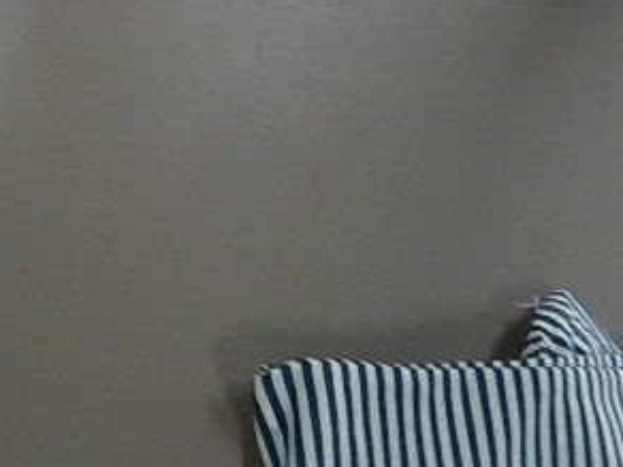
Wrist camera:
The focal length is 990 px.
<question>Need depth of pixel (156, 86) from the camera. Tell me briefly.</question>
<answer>The camera is separated from pixel (156, 86) by 0.343 m.</answer>
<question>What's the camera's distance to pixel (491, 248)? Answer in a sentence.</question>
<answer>In this image, the depth of pixel (491, 248) is roughly 0.391 m.</answer>
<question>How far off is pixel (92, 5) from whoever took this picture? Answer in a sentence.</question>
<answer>In this image, the depth of pixel (92, 5) is roughly 0.340 m.</answer>
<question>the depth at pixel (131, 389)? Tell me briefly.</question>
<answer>The distance from the camera to pixel (131, 389) is 0.310 m.</answer>
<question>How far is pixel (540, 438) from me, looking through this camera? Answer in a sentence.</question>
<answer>The distance from the camera to pixel (540, 438) comes out to 0.357 m.</answer>
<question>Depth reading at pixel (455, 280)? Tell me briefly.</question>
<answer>The depth of pixel (455, 280) is 0.380 m.</answer>
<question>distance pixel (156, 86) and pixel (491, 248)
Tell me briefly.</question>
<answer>Pixel (156, 86) and pixel (491, 248) are 0.143 m apart.</answer>
